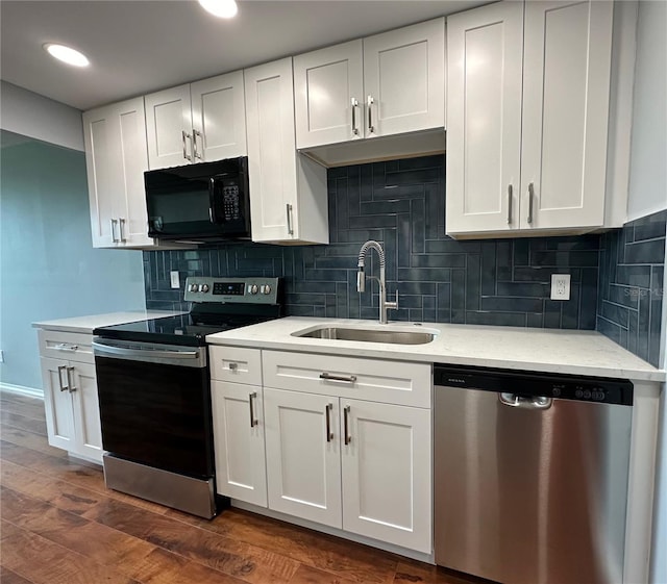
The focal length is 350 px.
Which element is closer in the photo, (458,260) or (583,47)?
(583,47)

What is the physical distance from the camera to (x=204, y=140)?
6.68 feet

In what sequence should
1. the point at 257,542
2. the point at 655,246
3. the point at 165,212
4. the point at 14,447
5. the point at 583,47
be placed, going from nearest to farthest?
the point at 655,246
the point at 583,47
the point at 257,542
the point at 165,212
the point at 14,447

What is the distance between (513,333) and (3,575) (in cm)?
241

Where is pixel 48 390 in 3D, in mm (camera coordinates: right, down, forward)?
(-1836, 638, 2281)

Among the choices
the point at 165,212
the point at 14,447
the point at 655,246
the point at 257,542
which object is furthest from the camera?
the point at 14,447

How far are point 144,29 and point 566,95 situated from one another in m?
1.80

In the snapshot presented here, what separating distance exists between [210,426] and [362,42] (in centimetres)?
196

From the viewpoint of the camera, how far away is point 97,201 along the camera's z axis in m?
2.46

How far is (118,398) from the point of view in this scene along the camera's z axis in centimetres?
192

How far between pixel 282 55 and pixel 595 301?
6.32 ft

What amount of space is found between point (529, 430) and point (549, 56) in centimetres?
138

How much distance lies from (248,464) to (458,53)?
81.1 inches

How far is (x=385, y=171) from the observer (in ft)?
6.51

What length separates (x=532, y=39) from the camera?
1.37 meters

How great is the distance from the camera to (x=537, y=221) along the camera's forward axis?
142 cm

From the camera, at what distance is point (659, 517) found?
1.04 m

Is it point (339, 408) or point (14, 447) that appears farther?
point (14, 447)

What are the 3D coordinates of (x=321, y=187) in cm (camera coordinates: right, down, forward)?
(-7, -61, 207)

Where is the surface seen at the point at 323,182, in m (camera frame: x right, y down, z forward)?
(-0.06, -0.65, 2.10)

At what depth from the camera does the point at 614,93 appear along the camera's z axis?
4.28 feet

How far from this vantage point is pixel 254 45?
171 centimetres

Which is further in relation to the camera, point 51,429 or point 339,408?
point 51,429
